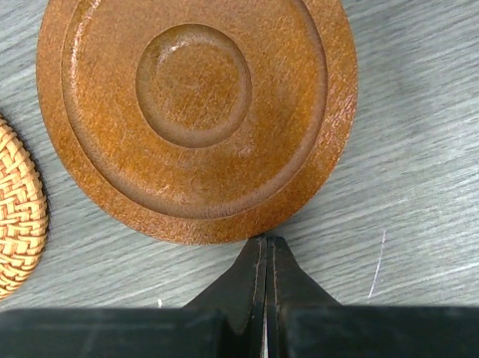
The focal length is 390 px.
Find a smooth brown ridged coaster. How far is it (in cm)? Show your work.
Position in the image: (196, 74)
Opposite edges: (40, 98), (356, 98)
Size in pixels = 356 − 40 = 316 px
Physical size ≈ 10.9 cm
Distance from the camera = focal length × physical size ÷ size in pixels = 390 × 10.9 ÷ 316 = 13.5 cm
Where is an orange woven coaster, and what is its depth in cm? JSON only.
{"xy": [2, 200], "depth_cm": 15.3}
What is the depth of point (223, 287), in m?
0.09
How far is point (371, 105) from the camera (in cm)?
13.5
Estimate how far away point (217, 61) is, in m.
0.13
